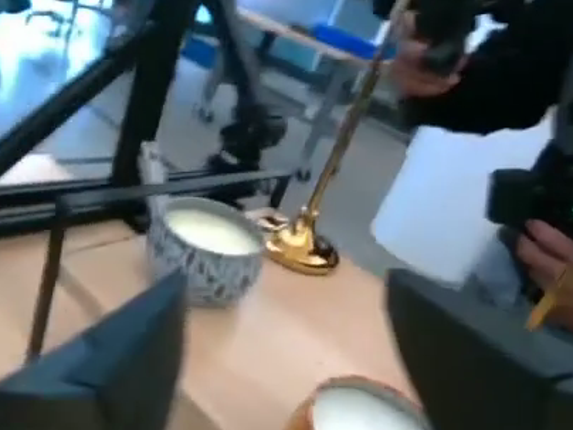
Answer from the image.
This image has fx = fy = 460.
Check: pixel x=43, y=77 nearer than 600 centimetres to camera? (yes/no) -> Yes
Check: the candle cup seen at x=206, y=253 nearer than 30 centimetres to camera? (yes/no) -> Yes
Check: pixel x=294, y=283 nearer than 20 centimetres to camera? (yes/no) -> No
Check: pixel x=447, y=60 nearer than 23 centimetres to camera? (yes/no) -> No
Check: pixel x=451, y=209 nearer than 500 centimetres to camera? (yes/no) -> Yes
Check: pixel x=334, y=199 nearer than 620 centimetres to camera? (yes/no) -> Yes
